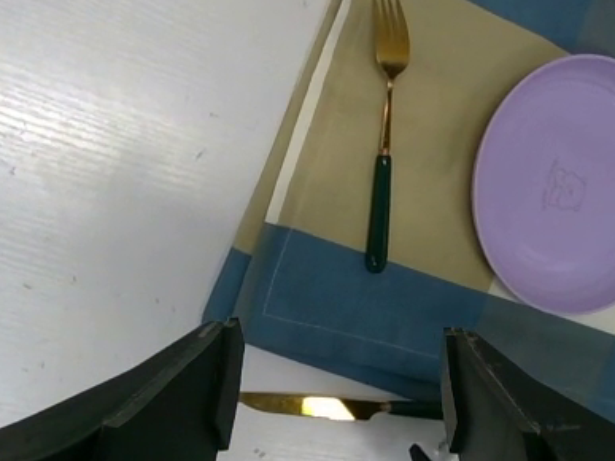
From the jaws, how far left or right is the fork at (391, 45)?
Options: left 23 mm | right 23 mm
right 23 mm
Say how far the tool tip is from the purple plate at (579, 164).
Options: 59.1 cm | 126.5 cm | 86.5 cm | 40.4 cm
40.4 cm
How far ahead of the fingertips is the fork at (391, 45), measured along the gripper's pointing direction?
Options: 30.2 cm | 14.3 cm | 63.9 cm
30.2 cm
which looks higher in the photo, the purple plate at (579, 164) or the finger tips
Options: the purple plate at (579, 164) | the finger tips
the purple plate at (579, 164)
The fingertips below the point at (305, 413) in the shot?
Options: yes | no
no
